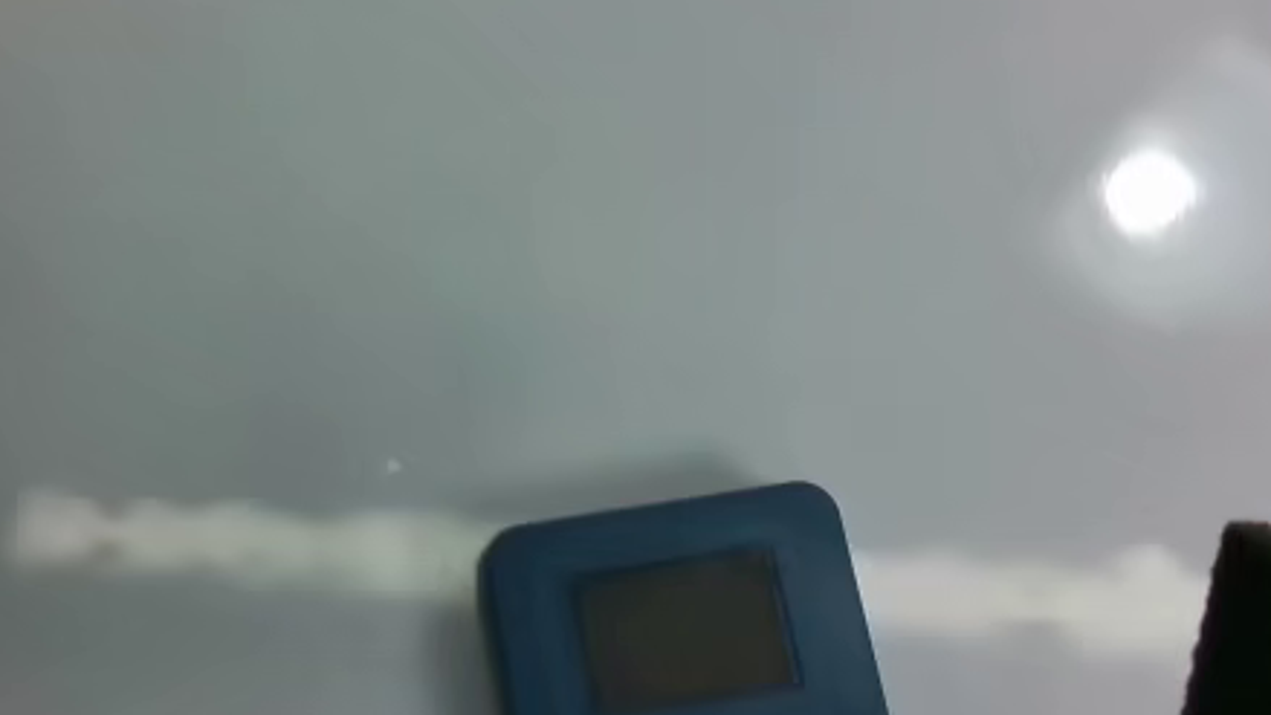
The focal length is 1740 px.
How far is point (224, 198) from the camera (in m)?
0.270
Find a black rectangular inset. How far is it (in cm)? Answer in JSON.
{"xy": [687, 629], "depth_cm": 23.8}
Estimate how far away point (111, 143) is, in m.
0.273
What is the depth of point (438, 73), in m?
0.275
